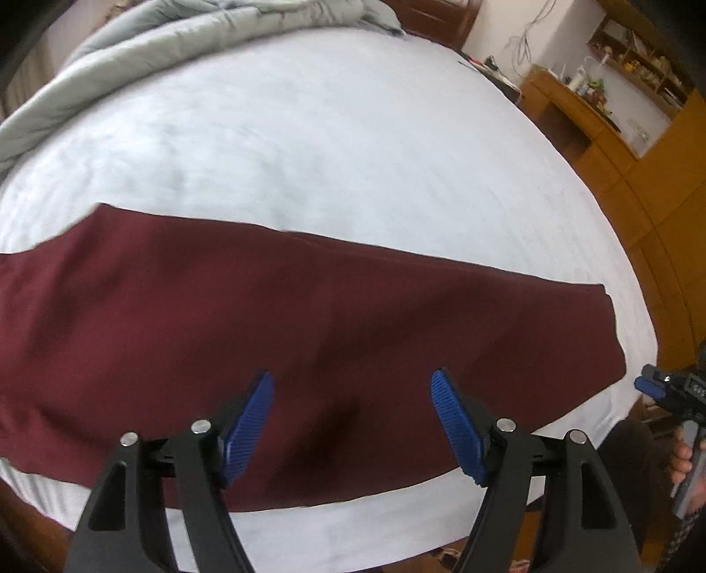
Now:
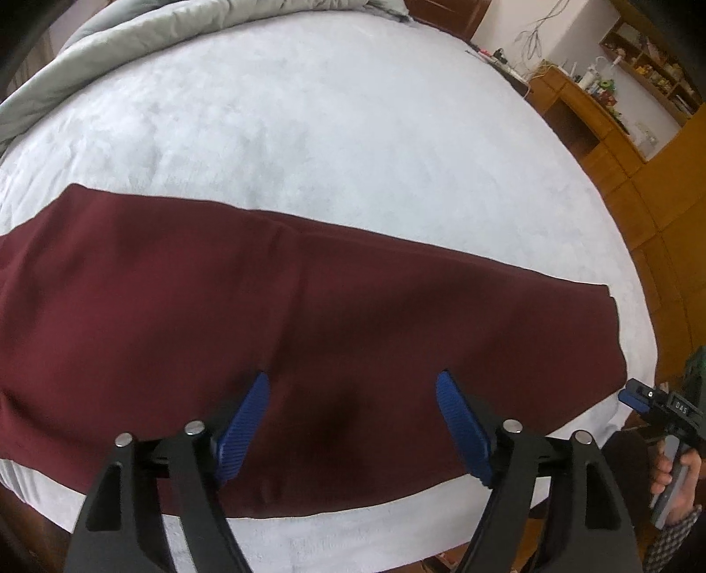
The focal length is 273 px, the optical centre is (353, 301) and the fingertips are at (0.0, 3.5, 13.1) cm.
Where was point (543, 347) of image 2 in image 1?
[545, 346]
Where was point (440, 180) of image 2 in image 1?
[445, 196]
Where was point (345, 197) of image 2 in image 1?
[363, 217]
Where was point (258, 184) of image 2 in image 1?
[284, 206]
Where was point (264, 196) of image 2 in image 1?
[290, 218]
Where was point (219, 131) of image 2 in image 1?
[239, 155]
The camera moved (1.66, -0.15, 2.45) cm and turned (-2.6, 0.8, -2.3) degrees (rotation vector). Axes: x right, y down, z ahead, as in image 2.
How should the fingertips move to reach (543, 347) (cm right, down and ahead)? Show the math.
Match in image 1: (545, 346)
Lens distortion: too large to triangulate
Depth ≈ 20.3 cm
Right of the camera ≈ 17.4 cm
Down from the camera ≈ 4.2 cm
From the fingertips = (right, down, depth) − fingertips = (17.4, 4.2, 20.3) − (0.0, 3.5, 13.1) = (17.4, 0.7, 7.2) cm
Between the fingers? no
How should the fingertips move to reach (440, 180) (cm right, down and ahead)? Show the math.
Match in image 1: (445, 196)
Lens distortion: too large to triangulate
Depth ≈ 26.9 cm
Right of the camera ≈ 9.6 cm
Down from the camera ≈ -13.3 cm
From the fingertips = (right, down, depth) − fingertips = (9.6, -13.3, 26.9) − (0.0, 3.5, 13.1) = (9.6, -16.8, 13.8) cm
Between the fingers? no
